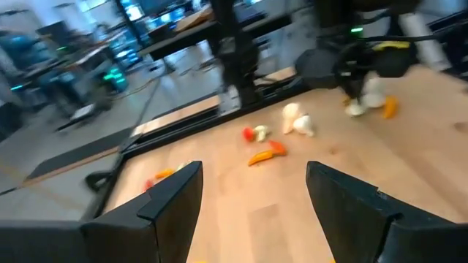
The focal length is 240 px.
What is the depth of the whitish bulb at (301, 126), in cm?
44.0
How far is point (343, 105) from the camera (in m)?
0.477
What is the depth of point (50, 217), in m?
2.051
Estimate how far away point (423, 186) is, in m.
0.294
